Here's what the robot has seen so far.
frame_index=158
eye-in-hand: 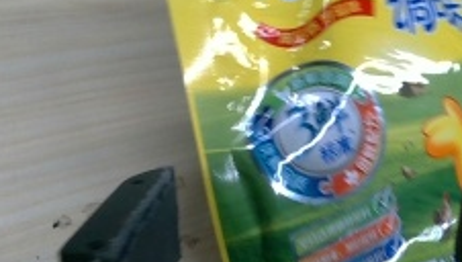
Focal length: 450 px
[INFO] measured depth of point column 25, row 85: 21 cm
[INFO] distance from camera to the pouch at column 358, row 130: 13 cm
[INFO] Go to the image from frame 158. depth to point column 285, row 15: 14 cm
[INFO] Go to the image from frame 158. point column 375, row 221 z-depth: 13 cm
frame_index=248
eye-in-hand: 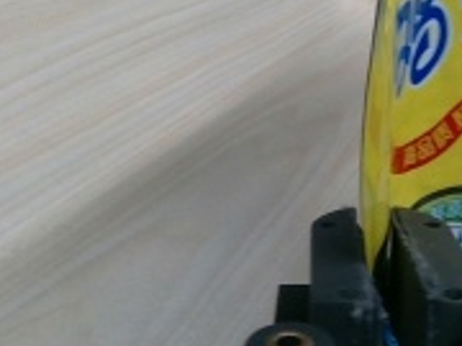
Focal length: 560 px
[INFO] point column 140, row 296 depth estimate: 20 cm
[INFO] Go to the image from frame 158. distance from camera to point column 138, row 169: 18 cm
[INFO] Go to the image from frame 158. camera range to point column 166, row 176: 9 cm
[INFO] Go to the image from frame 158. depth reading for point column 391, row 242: 13 cm
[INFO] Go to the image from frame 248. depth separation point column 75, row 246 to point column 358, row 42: 16 cm
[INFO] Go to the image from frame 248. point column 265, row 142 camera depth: 28 cm
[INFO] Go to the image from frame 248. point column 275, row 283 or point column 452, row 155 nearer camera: point column 452, row 155
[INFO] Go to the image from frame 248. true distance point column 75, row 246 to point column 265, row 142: 11 cm
